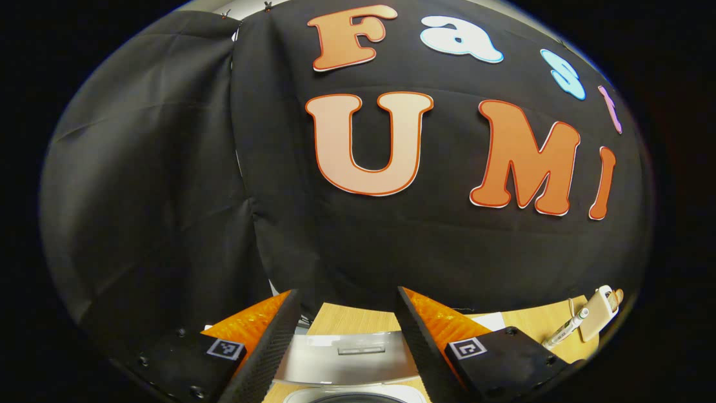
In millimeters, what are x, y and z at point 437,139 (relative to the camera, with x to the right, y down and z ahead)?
(197, -176, 464)

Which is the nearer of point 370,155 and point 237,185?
point 370,155

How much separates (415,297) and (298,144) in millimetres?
570

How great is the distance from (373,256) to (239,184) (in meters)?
0.528

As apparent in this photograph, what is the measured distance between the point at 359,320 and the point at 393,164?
502mm

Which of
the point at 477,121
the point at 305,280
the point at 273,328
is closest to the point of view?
the point at 273,328

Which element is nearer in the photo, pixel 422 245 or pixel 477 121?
pixel 477 121

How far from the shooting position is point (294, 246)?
0.718m

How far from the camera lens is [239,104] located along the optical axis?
0.524 metres

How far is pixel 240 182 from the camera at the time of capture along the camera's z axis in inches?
24.72

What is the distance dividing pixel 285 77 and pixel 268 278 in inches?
34.01

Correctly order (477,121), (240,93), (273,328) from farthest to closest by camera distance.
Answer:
(240,93) > (477,121) > (273,328)

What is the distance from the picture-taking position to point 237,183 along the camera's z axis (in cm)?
61.8

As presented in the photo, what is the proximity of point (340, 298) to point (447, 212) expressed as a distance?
574 millimetres

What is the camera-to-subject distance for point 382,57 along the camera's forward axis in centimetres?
42.9

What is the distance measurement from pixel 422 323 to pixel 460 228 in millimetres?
478

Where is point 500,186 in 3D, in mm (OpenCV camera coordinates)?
(371, -50, 442)

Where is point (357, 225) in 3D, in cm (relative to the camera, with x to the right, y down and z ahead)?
(-0.1, 8.1, 60.8)

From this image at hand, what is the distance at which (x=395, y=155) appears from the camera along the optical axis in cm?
50.7

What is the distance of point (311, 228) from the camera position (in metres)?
0.691

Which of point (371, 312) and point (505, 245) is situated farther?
point (371, 312)

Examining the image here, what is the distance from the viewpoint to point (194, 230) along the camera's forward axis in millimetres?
445

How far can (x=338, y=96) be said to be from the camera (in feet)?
1.621
